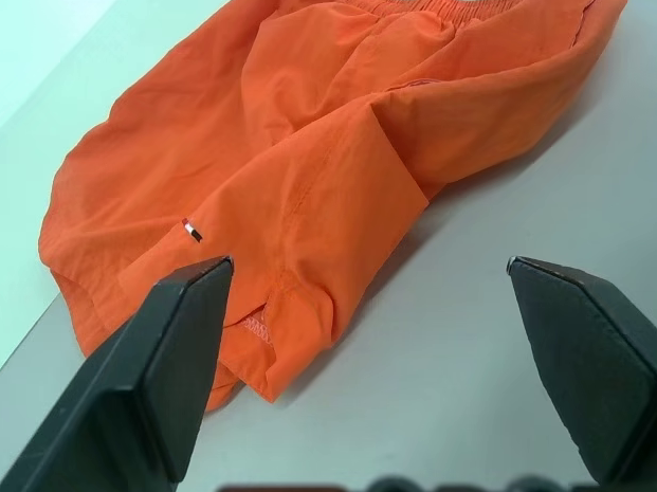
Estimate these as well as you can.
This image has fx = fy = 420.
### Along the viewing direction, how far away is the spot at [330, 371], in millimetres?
196mm

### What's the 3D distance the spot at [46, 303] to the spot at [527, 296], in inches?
14.2in

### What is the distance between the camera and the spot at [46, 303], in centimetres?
33.1cm

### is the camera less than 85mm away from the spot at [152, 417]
yes

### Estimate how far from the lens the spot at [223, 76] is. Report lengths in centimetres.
36.2cm

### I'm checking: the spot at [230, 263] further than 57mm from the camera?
yes

